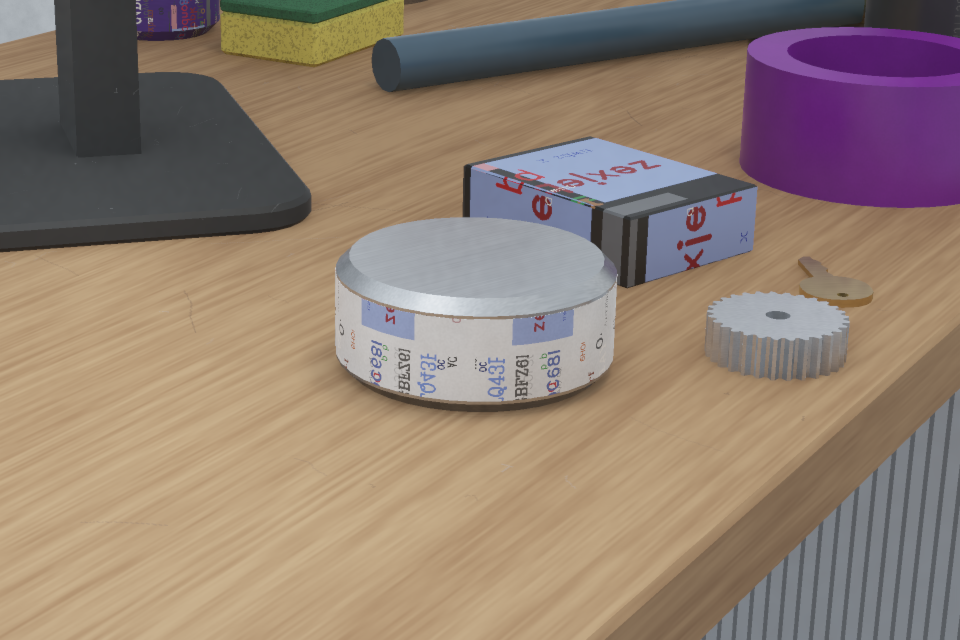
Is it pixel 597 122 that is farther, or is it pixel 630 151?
pixel 597 122

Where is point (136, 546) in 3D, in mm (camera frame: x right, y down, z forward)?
(-85, 56, 503)

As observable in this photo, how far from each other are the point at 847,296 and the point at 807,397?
3.44 inches

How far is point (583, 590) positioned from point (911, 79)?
1.201 feet

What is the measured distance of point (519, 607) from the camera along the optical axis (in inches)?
18.81

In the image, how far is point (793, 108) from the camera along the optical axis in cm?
79.4

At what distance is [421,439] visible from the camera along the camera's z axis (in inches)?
22.39

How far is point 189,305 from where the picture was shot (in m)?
0.67

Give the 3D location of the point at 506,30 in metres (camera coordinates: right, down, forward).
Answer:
(0.013, -0.138, 0.966)

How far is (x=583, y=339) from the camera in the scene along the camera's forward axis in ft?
1.94

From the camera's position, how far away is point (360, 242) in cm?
62.1

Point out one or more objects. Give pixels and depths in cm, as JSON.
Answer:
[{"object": "key", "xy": [832, 286], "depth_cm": 69.1}]

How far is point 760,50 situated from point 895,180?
3.28 inches

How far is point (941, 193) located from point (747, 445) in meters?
0.26

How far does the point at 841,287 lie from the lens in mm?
690

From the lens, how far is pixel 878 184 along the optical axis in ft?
2.58

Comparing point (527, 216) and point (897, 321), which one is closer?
point (897, 321)

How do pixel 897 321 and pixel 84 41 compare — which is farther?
pixel 84 41
